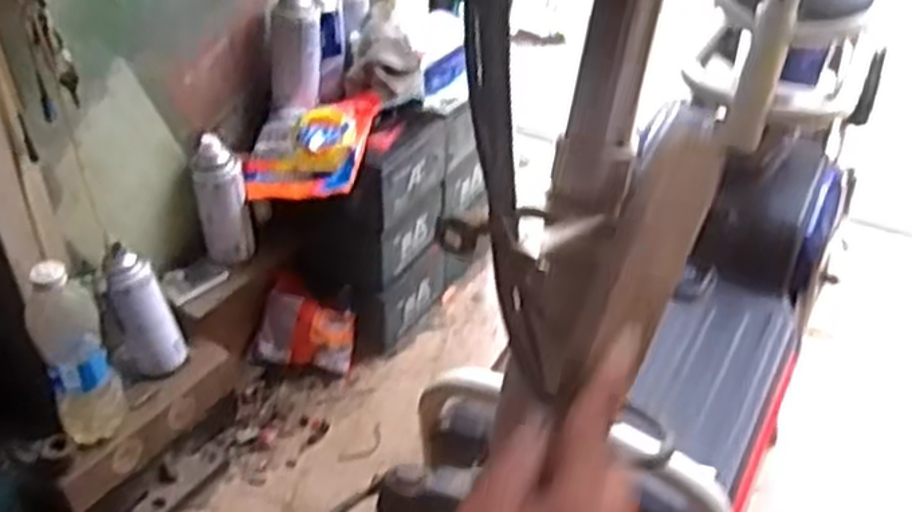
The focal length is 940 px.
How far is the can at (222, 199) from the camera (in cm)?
113.8
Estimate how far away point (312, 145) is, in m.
1.137
